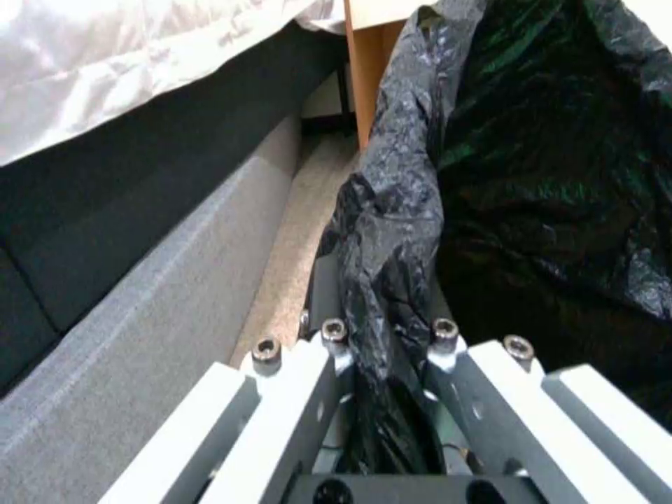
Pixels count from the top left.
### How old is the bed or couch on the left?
Can't tell from the photo.

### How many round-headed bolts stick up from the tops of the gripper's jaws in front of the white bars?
There are four bolts sticking up there.

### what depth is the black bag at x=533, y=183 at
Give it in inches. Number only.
7.9

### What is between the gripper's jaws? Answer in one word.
Bag

